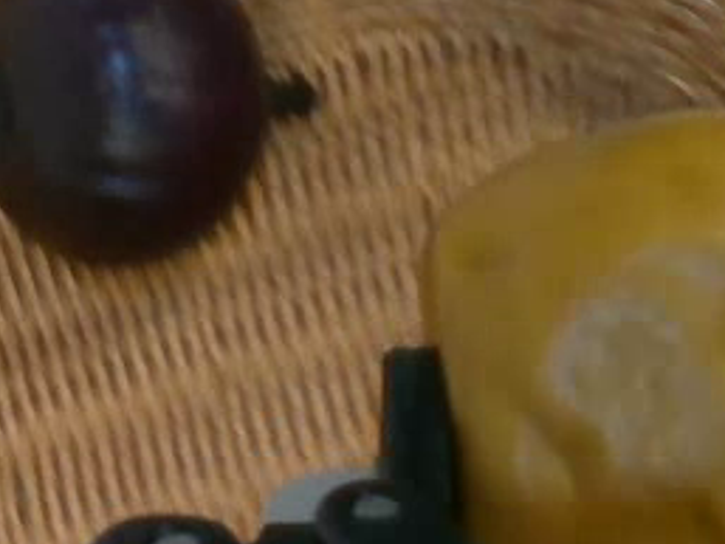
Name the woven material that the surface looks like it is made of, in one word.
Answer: Wicker
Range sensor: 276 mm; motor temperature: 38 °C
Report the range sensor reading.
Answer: 276 mm
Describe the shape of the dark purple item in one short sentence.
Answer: It is rounded, with a short stub sticking out of one side.
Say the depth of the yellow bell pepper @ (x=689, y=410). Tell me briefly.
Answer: 15.5 cm, roughly.
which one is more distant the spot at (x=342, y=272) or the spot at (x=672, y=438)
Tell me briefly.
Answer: That would be the spot at (x=342, y=272).
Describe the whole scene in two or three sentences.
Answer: A glossy dark purple item with a short stub lies on a tan woven surface, at the upper left. A large yellow item with a paler patch is at the right, partly out of view. Black parts, probably the gripper's, show at the bottom beside the yellow item.
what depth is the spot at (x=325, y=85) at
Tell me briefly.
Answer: Maybe 44.0 cm.
